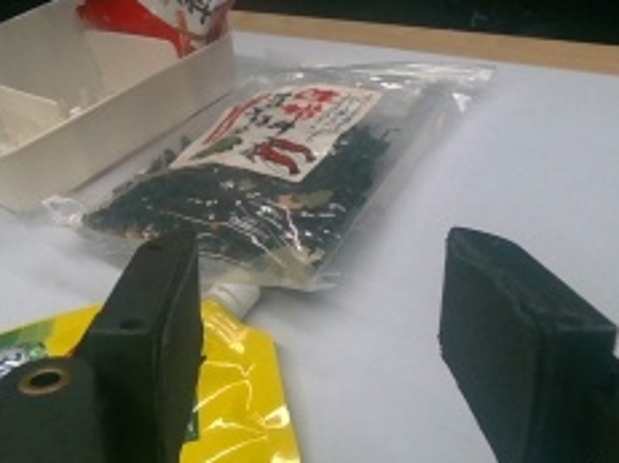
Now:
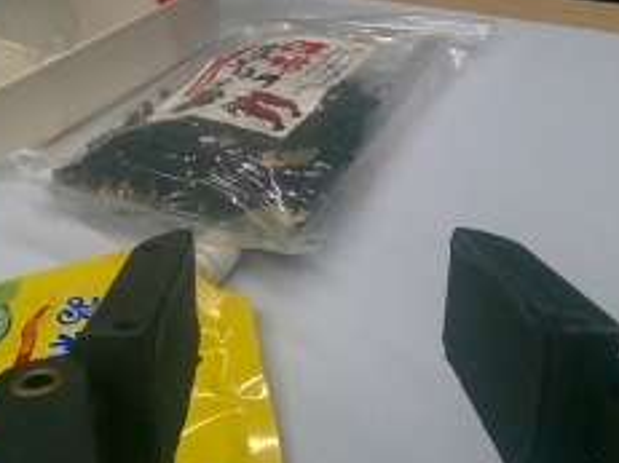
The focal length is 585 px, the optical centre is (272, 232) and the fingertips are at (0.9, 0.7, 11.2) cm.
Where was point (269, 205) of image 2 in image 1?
[287, 245]
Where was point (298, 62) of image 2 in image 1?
[311, 110]
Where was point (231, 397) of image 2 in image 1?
[256, 426]
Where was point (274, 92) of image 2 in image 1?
[289, 138]
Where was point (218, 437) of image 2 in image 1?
out of view
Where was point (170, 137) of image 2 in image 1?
[192, 183]
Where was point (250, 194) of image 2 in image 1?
[269, 234]
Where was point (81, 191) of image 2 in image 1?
[109, 234]
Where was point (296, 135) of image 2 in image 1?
[310, 178]
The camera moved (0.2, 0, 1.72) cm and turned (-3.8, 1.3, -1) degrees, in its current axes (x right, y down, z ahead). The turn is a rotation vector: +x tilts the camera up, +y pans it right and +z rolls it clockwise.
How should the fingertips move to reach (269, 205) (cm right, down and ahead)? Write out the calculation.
Match in image 1: (287, 245)
Lens distortion: small
With the camera's turn undone = (287, 245) rotated by (3.8, -1.3, 1) degrees = (274, 206)
Parallax in x = 274 - 269 = 5 px, too small to triangulate
Depth ≈ 25.7 cm
Right of the camera = (x - centre x) * depth / focal length = (269 - 272) * 25.7 / 585 = -0.1 cm
Down from the camera = (y - centre y) * depth / focal length = (205 - 232) * 25.7 / 585 = -1.2 cm
From the fingertips = (right, down, depth) - fingertips = (-0.1, -1.2, 25.7) - (0.9, 0.7, 11.2) = (-1.0, -1.9, 14.5) cm
If I closed now, would that point be between the fingertips? no
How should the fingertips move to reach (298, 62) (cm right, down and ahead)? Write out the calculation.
Match in image 1: (311, 110)
Lens distortion: small
With the camera's turn undone = (311, 110) rotated by (3.8, -1.3, 1) degrees = (301, 70)
Parallax in y = 70 - 62 = 8 px, too small to triangulate
Depth ≈ 34.9 cm
Right of the camera = (x - centre x) * depth / focal length = (298 - 272) * 34.9 / 585 = 1.6 cm
Down from the camera = (y - centre y) * depth / focal length = (62 - 232) * 34.9 / 585 = -10.1 cm
From the fingertips = (right, down, depth) - fingertips = (1.6, -10.1, 34.9) - (0.9, 0.7, 11.2) = (0.7, -10.8, 23.7) cm
If I closed now, would that point be between the fingertips? no
